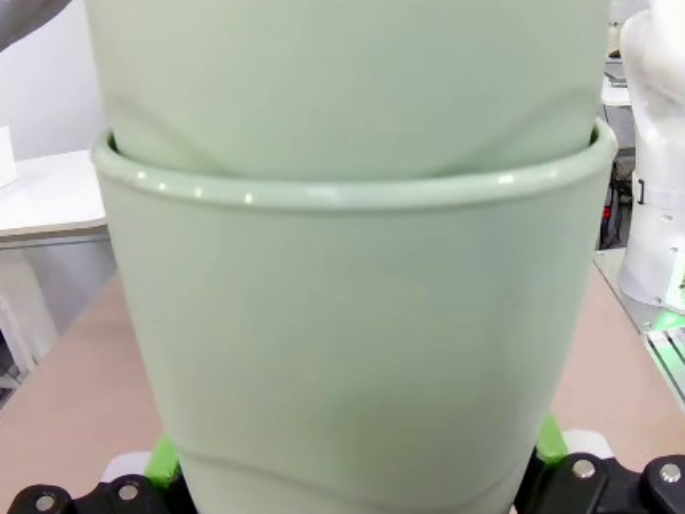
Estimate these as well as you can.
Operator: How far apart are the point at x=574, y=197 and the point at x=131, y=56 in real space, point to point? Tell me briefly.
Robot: A string stretched from the point at x=574, y=197 to the point at x=131, y=56 would measure 5.7 cm.
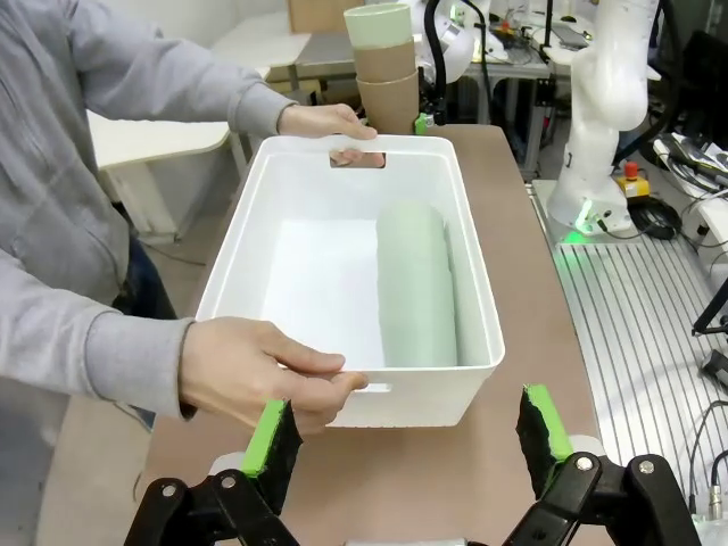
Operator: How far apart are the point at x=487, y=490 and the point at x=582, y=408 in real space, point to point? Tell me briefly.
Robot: A string stretched from the point at x=487, y=490 to the point at x=582, y=408 would measure 17.4 cm.
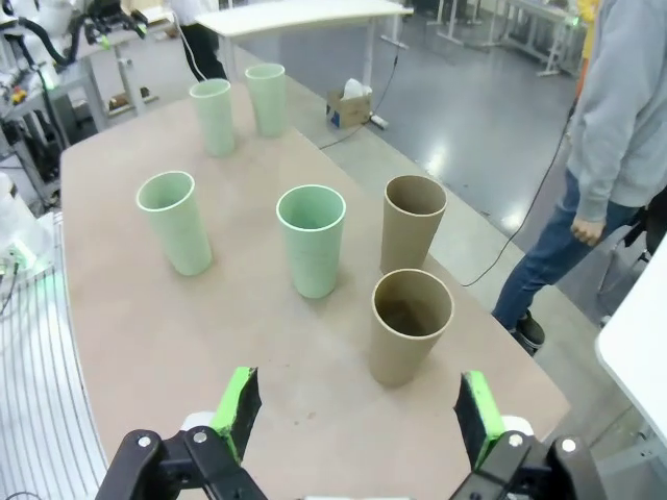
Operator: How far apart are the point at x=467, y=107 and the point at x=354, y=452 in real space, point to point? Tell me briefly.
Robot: A string stretched from the point at x=467, y=107 to the point at x=354, y=452 would measure 275.1 cm.
